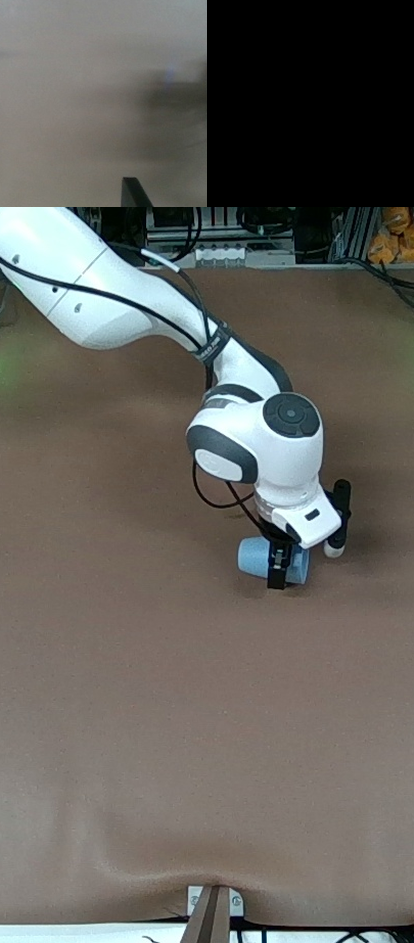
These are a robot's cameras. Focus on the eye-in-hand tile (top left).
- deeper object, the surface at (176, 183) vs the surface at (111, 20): The surface at (176, 183)
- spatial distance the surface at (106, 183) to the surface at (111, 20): 36 centimetres
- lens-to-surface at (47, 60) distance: 58 centimetres
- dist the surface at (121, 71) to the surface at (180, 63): 12 centimetres
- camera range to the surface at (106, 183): 69 centimetres
